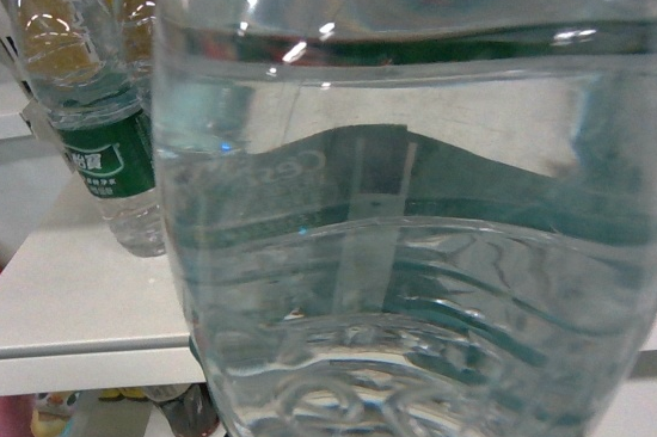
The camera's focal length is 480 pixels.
> To grasp the green label at [110, 155], what opening width is needed? Answer in a sentence.
I'd put it at 5.1 cm.
> What's the z-distance of the green label at [110, 155] from the camera? Tell me briefly.
31.8 cm or so.
